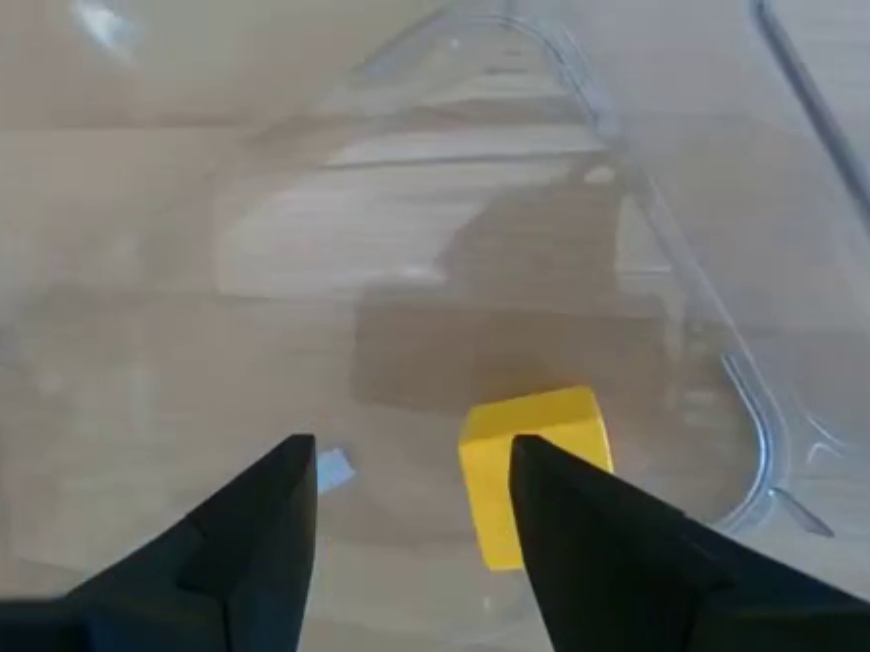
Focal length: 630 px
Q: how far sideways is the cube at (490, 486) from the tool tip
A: 1.6 cm to the right
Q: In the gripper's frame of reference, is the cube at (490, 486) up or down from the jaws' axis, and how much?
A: 1.7 cm down
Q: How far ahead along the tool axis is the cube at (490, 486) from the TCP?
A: approximately 1.6 cm
